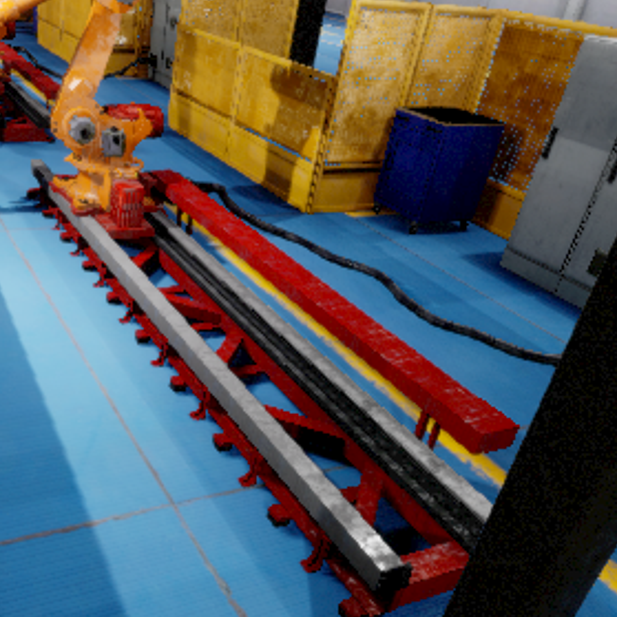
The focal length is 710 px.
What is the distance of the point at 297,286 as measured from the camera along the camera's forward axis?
505 centimetres

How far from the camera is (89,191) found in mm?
6294

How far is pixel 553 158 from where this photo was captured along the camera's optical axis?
7.40 metres

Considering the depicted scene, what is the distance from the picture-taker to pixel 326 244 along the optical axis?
7.68 m

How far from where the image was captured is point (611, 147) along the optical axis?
6955 millimetres

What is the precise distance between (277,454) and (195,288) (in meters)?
2.35

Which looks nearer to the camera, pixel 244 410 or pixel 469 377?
pixel 244 410

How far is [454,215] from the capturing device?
859 centimetres

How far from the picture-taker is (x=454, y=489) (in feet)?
12.3

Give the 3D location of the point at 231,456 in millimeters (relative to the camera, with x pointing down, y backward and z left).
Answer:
(888, -4162, 475)

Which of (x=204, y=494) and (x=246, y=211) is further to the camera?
(x=246, y=211)

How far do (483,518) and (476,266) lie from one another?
4590mm

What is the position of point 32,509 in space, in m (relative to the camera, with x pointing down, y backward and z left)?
(1.04, -3.39, 1.42)

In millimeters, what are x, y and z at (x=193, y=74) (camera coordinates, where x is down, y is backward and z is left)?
(-3402, -10456, 1742)

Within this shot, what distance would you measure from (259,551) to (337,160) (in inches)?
223

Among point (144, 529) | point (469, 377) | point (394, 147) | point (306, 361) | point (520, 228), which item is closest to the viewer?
point (144, 529)

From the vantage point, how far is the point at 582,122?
7.15 m

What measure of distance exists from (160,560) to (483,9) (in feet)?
23.9

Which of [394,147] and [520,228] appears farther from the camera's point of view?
[394,147]

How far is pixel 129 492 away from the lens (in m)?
3.68

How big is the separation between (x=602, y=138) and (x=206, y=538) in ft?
17.3

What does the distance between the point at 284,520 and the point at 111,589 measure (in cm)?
101

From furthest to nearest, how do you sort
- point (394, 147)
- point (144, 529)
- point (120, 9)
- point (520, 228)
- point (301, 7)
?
point (301, 7) > point (394, 147) > point (520, 228) > point (120, 9) > point (144, 529)
